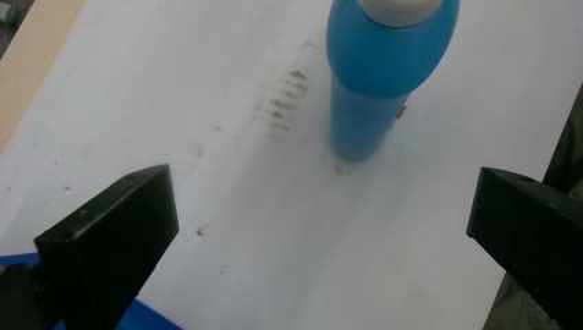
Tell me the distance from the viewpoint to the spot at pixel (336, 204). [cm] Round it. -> 28cm
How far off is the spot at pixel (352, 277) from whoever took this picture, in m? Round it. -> 0.26m
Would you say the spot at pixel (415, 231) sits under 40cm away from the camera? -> Yep
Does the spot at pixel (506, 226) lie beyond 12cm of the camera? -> Nope
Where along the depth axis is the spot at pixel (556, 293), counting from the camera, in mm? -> 64mm
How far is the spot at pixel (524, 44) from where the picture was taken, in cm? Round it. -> 27cm
